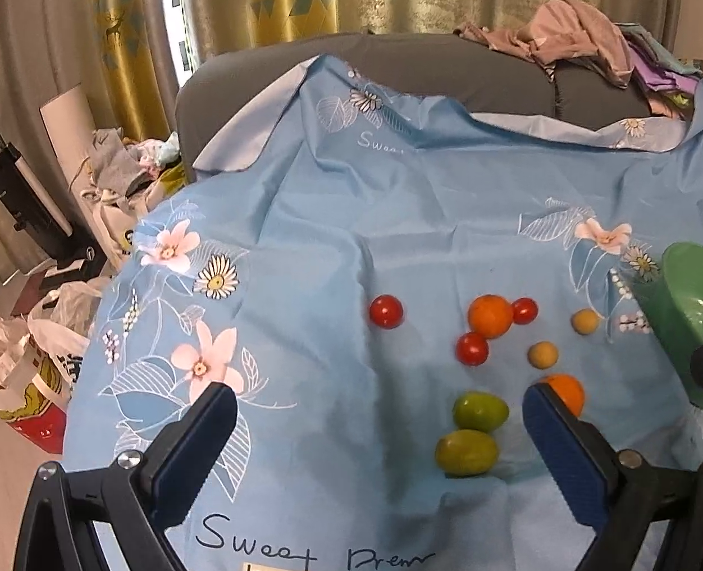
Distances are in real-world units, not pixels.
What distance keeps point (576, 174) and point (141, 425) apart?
71.5 cm

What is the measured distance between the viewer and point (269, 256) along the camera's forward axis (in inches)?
15.06

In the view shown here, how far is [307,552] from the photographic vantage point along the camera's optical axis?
18.5 centimetres

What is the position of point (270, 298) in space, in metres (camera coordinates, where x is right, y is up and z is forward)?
(-0.085, -0.014, 0.354)

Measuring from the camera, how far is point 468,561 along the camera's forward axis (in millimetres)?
156

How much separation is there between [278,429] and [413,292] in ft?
0.621

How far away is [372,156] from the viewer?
553 mm

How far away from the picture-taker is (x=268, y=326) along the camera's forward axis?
0.325 metres

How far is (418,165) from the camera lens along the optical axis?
526 mm

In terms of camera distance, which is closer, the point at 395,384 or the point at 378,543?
the point at 378,543

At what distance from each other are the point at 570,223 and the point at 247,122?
1.762 feet

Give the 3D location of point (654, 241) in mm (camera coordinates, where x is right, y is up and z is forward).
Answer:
(450, 68, 364)

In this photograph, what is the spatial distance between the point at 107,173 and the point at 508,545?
0.780 meters

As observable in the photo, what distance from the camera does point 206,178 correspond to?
600 mm

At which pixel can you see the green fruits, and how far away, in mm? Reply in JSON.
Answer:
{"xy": [480, 411], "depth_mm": 227}

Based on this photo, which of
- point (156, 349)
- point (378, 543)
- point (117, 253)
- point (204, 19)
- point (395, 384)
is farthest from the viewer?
point (204, 19)

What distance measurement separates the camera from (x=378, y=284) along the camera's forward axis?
0.359 metres

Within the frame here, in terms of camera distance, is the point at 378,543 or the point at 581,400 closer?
the point at 378,543
